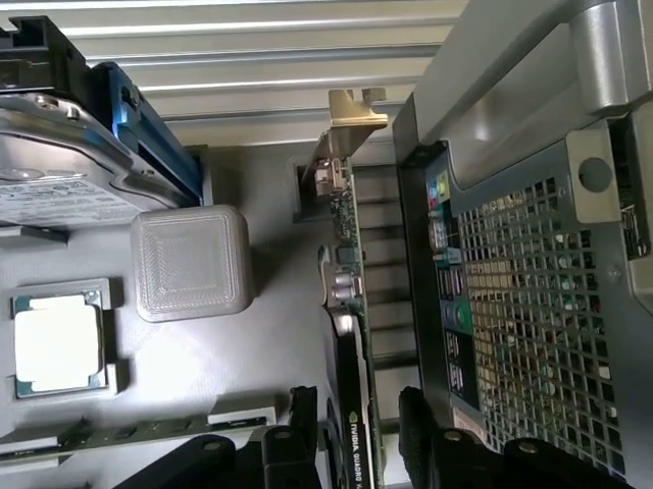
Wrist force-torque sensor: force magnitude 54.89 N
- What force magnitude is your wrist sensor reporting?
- 54.89 N
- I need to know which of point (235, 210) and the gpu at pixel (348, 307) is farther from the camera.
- The gpu at pixel (348, 307) sits farther back.
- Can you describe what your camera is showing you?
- I'm looking down at computer parts on a grey surface, with a perforated metal computer case on the right and my black gripper fingers at the bottom.
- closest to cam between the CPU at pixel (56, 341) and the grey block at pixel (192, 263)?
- I'd say the grey block.
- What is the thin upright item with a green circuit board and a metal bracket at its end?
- It's an NVIDIA graphics card.
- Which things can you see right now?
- I can see a hard drive, a processor, a grey rounded block, a graphics card and a metal computer case.
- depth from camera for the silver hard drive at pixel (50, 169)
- Around 12.8 cm.
